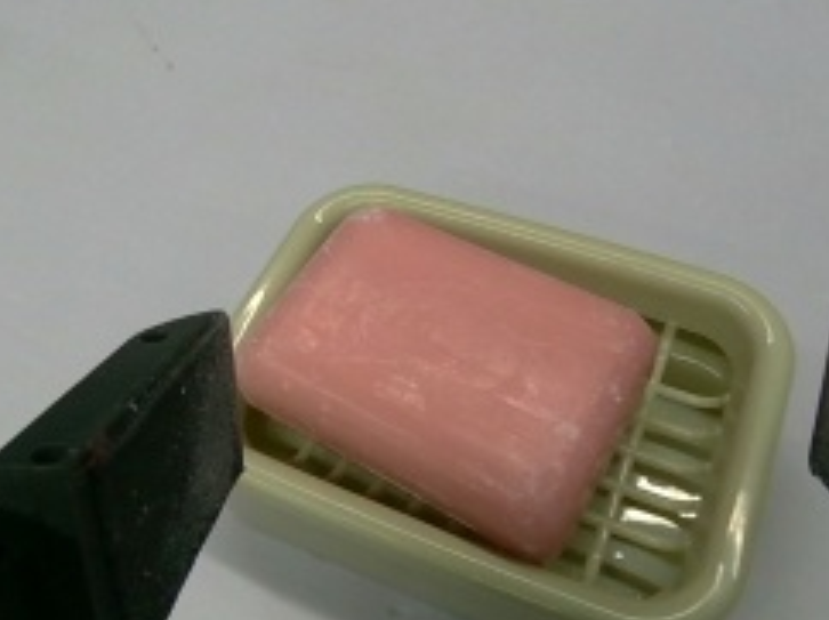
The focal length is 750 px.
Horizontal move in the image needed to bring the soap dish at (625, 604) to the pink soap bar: left.
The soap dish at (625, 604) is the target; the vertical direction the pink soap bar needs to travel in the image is down.
